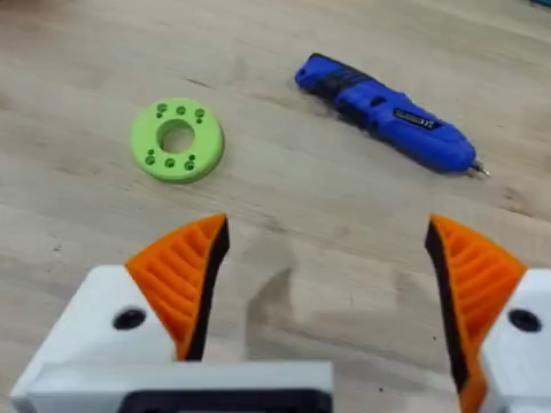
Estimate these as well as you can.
**Question:** Please estimate how far the screwdriver @ (x=386, y=111) lies from the surface at (x=343, y=303). (in inches) A rough figure will do. Leave out the unit.
**Answer:** 8

**Question:** What distance separates the screwdriver @ (x=386, y=111) from the camera? (in inches) A rough figure will do. Leave out the unit.
**Answer:** 17

**Question:** Does the surface at (x=522, y=180) fall at a range of less than 40 inches from the camera? Answer yes or no.
**Answer:** Yes.

